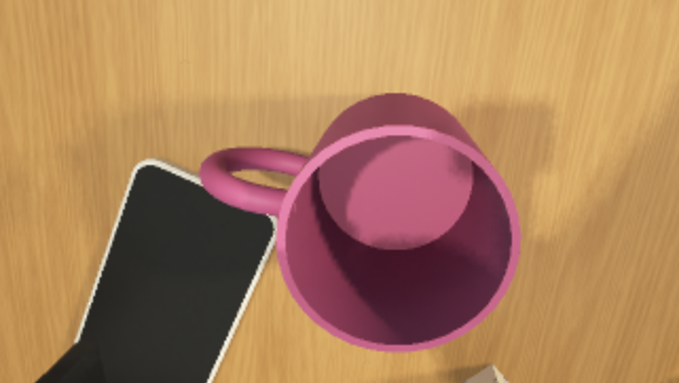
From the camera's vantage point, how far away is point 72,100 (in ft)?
0.859

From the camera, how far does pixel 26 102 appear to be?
0.264 meters

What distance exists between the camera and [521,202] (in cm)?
25.4

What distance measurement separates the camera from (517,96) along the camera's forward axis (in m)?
0.240

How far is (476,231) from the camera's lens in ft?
0.720

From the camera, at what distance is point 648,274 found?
0.257 m
